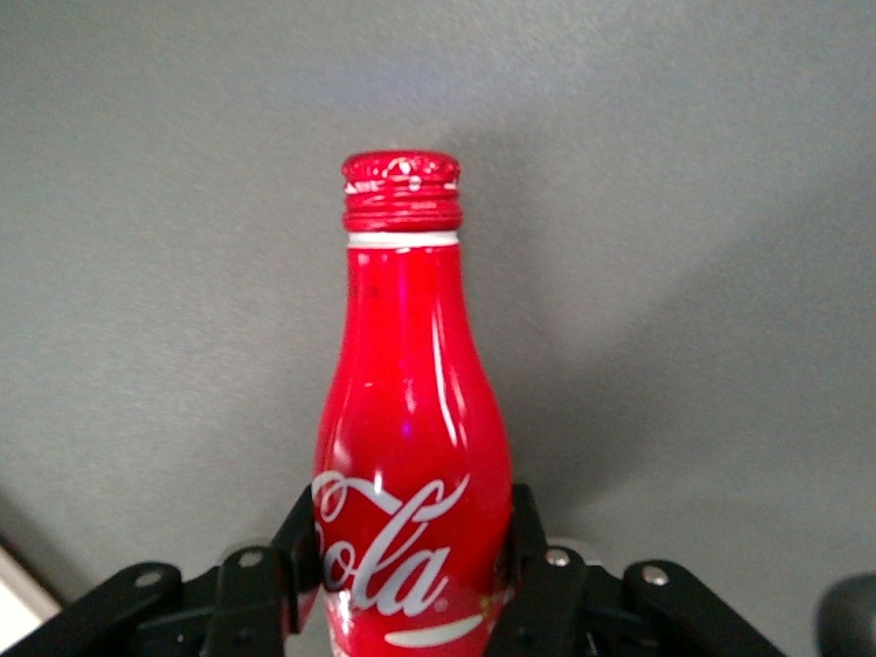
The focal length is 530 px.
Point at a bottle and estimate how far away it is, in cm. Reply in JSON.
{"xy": [412, 471], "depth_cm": 11.0}
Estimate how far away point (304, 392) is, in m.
0.163
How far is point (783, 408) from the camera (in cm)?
15.3
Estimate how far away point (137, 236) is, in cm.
15.8
